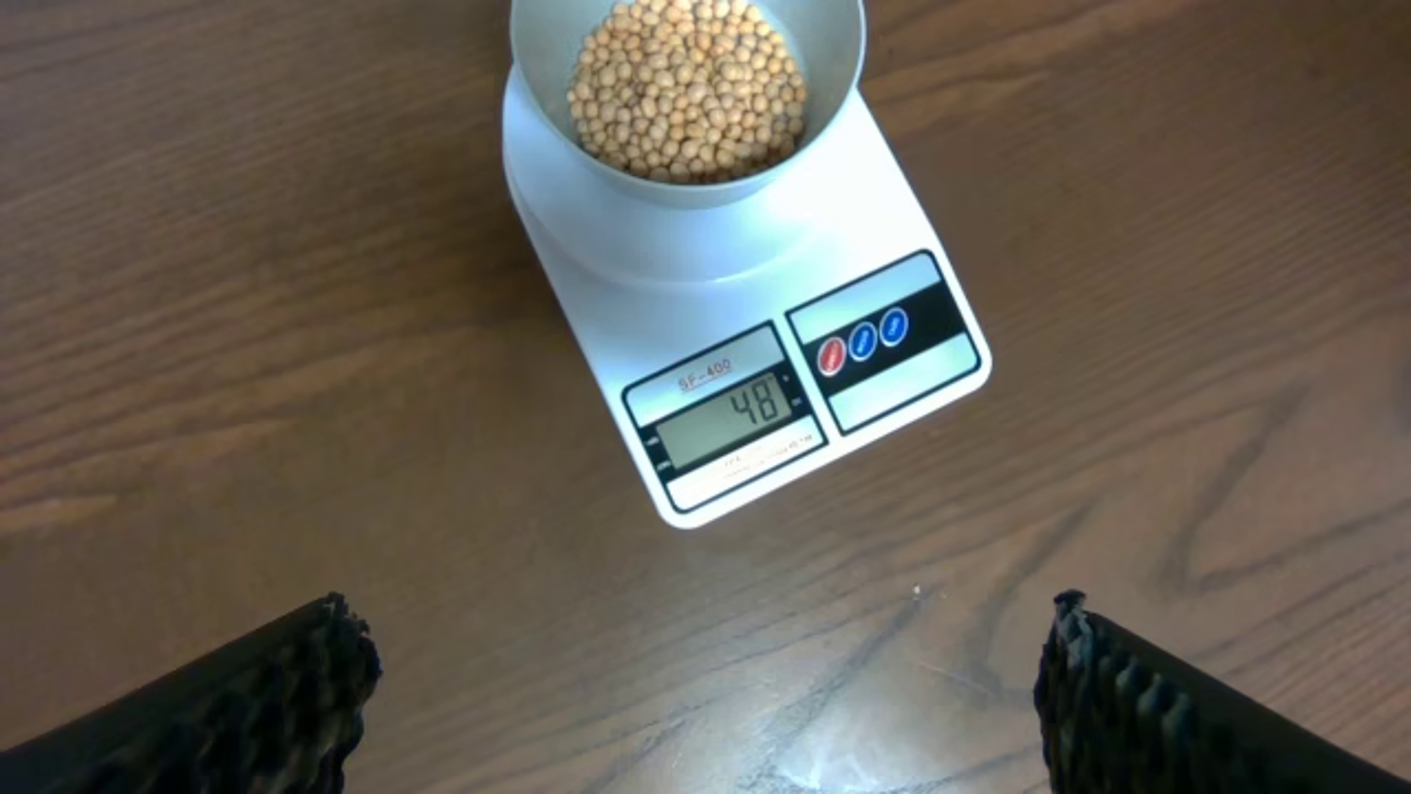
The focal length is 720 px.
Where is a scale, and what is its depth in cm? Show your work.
Position in the image: (750, 331)
Edges: (567, 316), (893, 161)
Span in pixels = sqrt((893 - 567)^2 + (316 - 161)^2) = 361 px
Real span ≈ 15.0 cm
Depth = focal length * real span / span in pixels = 720 * 15.0 / 361 = 29.9 cm
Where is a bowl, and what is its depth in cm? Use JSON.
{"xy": [686, 100], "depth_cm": 26.4}
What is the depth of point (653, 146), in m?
0.26
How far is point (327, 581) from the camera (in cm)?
28.6
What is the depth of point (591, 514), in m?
0.29
